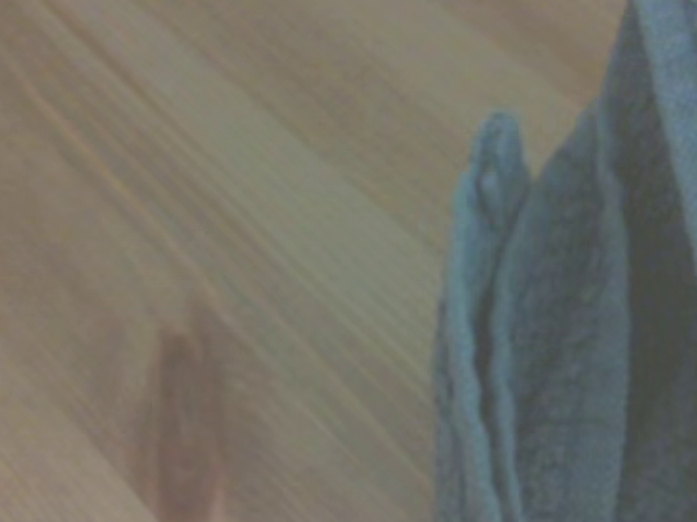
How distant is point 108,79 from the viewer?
287 mm

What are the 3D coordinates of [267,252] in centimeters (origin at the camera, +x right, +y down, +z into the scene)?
(-2.1, -0.2, 26.0)

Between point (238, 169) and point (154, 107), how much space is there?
0.033 metres

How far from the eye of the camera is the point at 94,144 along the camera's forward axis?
28.3cm

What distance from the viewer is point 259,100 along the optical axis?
271 mm

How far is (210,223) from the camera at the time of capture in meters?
0.266

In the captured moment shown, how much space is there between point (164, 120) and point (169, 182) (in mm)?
19

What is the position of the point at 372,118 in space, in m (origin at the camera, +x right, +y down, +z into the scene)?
(0.006, -0.037, 0.263)

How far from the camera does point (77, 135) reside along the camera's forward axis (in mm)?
285

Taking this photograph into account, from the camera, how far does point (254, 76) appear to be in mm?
273

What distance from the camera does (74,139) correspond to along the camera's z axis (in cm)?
28.5

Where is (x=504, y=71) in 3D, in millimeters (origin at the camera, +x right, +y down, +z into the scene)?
(39, -48, 258)

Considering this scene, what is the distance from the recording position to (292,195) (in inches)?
10.34

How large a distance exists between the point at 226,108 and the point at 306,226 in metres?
0.042

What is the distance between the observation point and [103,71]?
0.946ft

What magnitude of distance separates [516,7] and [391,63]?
3.4cm
